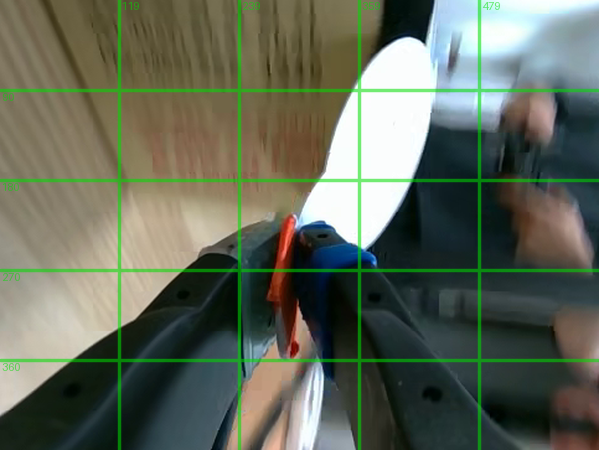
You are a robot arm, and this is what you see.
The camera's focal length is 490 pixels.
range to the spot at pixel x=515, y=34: 244 cm
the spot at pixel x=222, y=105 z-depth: 16 cm
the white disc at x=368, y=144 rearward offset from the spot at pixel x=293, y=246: 5 cm
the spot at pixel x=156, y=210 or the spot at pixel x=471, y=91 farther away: the spot at pixel x=471, y=91
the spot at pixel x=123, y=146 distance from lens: 19 cm
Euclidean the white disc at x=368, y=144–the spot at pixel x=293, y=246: 6 cm
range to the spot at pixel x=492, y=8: 242 cm
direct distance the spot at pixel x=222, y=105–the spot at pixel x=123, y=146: 5 cm
